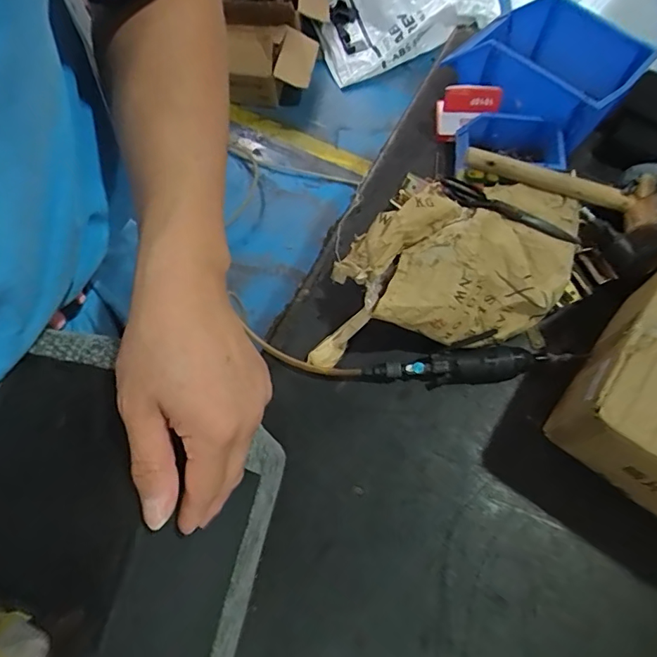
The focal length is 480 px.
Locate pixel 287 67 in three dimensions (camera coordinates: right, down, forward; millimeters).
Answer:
(-110, -698, 1297)

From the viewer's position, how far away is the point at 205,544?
0.483 m

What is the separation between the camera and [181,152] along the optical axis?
0.898 feet

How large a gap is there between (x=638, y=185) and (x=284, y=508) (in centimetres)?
72.6

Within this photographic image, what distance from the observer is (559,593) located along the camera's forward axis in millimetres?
641

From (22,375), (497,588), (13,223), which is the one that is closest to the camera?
(13,223)

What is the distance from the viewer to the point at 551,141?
0.741 m

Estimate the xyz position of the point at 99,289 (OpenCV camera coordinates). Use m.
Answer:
(-0.177, -0.030, 0.375)

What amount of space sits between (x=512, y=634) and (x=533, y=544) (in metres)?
0.115

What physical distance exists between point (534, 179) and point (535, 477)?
442 millimetres

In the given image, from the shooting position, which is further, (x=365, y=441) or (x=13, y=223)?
(x=365, y=441)

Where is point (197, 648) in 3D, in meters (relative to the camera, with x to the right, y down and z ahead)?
(-0.124, 0.303, 0.458)

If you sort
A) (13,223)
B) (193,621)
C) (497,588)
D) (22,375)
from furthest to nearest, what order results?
1. (497,588)
2. (193,621)
3. (22,375)
4. (13,223)

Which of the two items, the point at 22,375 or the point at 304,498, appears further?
the point at 304,498

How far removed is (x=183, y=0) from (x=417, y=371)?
22.32 inches

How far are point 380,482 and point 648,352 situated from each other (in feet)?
1.253

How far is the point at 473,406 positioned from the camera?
72.7cm

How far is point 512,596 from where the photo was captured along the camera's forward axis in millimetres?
643

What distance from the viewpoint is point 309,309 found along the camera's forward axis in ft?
2.649

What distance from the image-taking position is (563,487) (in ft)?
2.225

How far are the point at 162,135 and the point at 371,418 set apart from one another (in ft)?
1.788

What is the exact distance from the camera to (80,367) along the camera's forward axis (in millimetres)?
291
